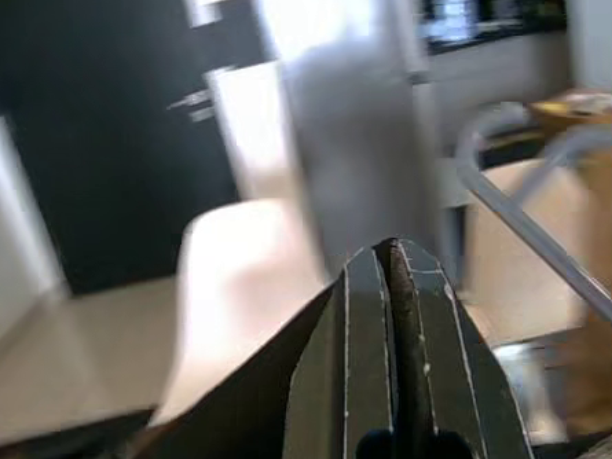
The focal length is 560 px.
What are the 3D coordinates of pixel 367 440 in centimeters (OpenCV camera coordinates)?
(0.7, 2.4, 6.6)

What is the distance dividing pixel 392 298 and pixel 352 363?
0.055 feet

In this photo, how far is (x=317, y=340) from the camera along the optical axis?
0.079 m

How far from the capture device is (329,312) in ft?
0.272

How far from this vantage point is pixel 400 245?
9.7 centimetres

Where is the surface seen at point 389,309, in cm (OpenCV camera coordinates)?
(1.3, 1.2, 8.4)

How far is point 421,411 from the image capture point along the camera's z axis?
2.71 inches

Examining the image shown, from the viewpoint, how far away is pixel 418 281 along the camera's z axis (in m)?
0.087

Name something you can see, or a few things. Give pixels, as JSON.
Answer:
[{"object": "grey hanger bar", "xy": [596, 286]}]

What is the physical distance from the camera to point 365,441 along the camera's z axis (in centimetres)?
6.6

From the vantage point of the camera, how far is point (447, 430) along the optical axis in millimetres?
65

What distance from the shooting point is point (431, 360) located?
73 mm

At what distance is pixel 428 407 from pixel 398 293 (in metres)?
0.023
